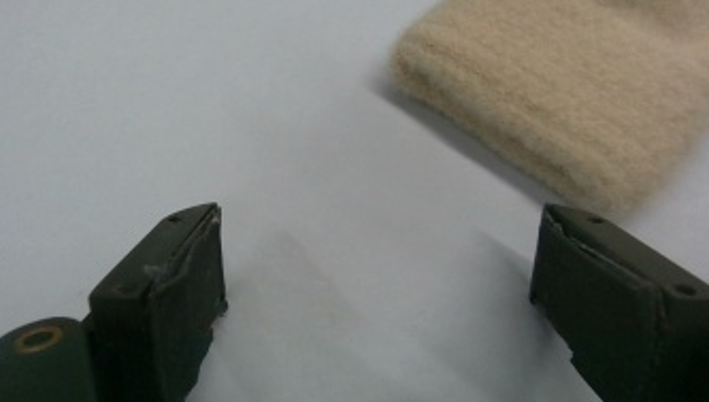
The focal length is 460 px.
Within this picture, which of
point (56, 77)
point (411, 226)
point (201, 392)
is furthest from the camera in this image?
point (56, 77)

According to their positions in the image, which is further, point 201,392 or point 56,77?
point 56,77

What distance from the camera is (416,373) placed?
10.2cm

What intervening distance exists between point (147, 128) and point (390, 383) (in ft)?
0.315

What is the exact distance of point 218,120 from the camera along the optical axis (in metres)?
0.134

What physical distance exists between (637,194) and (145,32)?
5.95 inches

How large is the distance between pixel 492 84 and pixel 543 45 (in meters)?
0.018

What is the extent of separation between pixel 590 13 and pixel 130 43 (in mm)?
138

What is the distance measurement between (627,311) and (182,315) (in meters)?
0.066

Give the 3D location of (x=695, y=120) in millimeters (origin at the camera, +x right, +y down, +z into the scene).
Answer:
(83, -20, 115)

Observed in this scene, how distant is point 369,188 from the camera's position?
0.124 meters

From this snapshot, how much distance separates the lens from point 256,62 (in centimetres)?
14.5

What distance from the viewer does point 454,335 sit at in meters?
0.106

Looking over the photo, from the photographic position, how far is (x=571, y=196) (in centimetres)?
11.6

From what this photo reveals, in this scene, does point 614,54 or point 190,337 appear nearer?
point 190,337

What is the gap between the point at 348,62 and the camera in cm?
14.6

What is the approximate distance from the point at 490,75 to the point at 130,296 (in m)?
0.099

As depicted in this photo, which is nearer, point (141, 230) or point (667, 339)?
point (667, 339)

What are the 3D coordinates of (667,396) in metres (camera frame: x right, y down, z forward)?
(0.044, 0.027, 0.065)

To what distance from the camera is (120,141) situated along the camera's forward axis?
0.424 ft

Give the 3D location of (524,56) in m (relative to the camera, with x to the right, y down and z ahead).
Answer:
(0.044, -0.037, 0.122)

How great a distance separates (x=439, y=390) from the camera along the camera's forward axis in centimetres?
10.0

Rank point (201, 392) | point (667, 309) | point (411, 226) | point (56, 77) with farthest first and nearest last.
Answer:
point (56, 77)
point (411, 226)
point (201, 392)
point (667, 309)
